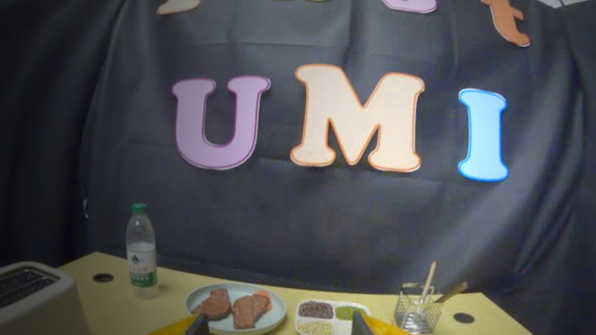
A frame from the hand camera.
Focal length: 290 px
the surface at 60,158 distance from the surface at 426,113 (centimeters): 111.8
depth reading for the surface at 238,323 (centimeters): 45.2
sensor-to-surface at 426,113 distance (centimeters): 77.3
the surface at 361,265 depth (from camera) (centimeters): 78.3
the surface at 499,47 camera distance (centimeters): 74.7
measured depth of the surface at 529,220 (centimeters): 68.6
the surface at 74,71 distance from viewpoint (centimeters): 74.4
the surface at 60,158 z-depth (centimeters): 72.0
